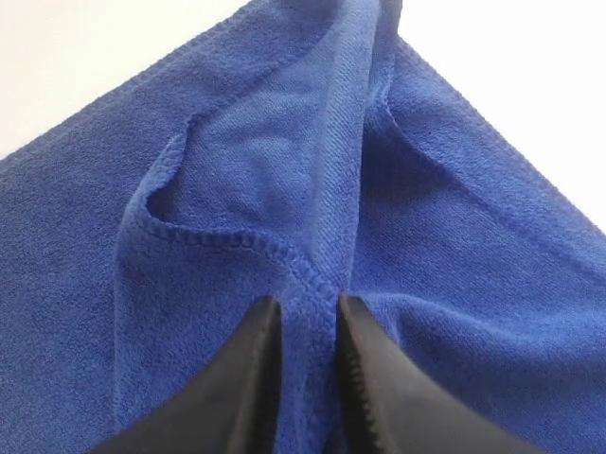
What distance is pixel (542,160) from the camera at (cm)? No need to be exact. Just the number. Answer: 21
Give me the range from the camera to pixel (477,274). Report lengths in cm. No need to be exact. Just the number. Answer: 18
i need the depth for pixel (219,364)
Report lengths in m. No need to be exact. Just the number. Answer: 0.09
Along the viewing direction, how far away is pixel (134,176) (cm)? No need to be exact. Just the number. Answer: 19
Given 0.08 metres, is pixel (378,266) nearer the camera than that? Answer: no
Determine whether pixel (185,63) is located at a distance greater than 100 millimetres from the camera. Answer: yes
